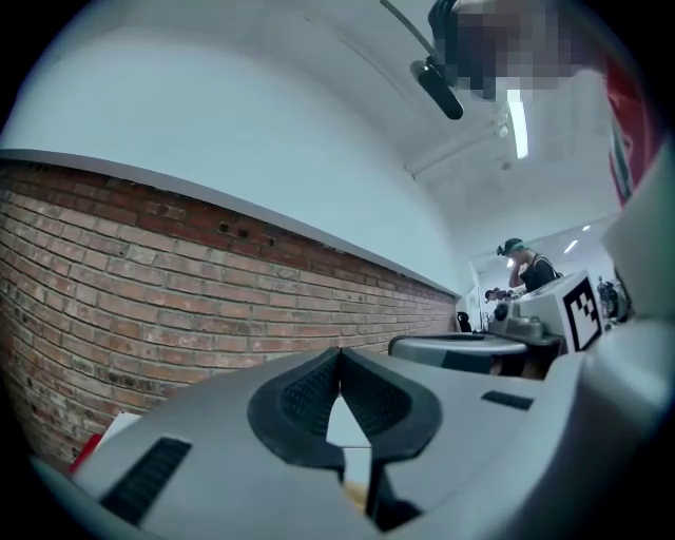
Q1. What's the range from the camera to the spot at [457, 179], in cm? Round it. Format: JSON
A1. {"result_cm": 209}

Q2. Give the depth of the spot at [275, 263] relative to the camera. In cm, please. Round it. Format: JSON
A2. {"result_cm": 64}

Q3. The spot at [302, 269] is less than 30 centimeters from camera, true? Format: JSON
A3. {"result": false}

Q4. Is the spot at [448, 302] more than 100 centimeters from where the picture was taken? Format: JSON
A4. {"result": true}

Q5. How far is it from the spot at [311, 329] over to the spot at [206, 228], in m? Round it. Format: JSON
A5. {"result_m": 0.60}

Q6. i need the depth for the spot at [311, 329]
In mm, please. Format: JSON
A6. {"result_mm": 683}

